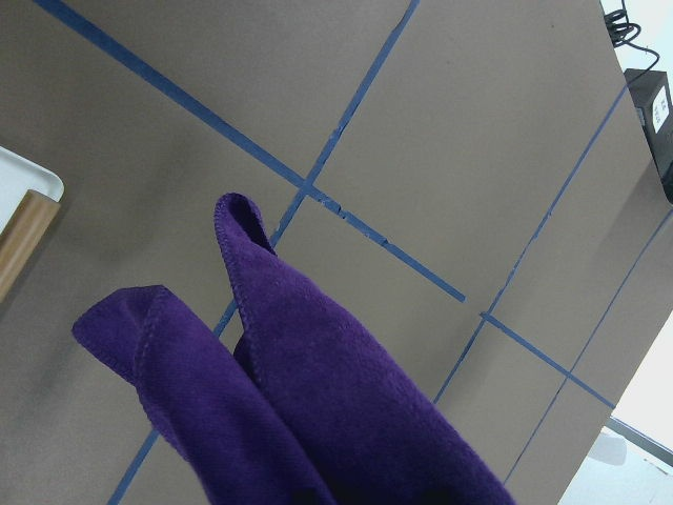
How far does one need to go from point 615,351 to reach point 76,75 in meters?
1.19

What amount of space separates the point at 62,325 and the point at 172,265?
0.09 m

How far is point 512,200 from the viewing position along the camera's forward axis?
652 mm

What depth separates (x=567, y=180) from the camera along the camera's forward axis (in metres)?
0.72

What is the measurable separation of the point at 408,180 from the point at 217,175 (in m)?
0.22

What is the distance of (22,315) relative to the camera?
1.112ft

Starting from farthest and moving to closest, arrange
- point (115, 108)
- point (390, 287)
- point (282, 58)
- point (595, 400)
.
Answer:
point (595, 400) > point (390, 287) > point (282, 58) > point (115, 108)

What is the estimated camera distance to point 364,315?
1.815ft

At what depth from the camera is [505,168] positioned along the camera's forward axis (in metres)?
0.62

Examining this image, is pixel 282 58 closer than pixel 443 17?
Yes

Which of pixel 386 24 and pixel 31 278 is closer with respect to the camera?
pixel 31 278

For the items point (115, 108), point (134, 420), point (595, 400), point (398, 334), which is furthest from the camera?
point (595, 400)

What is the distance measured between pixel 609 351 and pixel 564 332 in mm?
281

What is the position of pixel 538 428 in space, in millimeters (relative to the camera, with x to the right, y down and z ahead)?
(413, 355, 1001)

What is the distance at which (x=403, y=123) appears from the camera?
48.8 centimetres

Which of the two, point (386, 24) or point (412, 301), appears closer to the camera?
point (386, 24)

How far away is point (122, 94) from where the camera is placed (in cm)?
32.9

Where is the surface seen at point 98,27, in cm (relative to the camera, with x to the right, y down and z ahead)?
(-15.0, -14.3, 30.7)

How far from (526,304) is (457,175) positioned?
1.031ft

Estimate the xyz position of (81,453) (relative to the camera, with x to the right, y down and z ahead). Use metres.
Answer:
(-0.211, 0.164, 0.402)

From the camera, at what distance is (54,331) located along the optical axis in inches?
14.01

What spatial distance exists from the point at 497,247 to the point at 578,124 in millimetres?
210

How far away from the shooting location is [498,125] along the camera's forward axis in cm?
58.0
